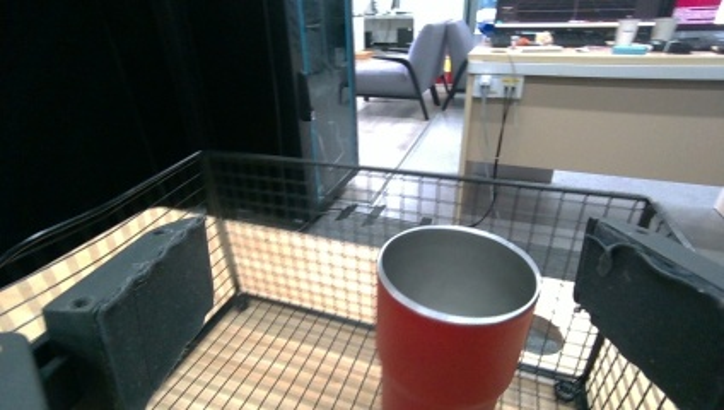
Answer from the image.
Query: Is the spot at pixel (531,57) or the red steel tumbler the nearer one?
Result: The red steel tumbler.
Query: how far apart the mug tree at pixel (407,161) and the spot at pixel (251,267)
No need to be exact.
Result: No mug tree in view.
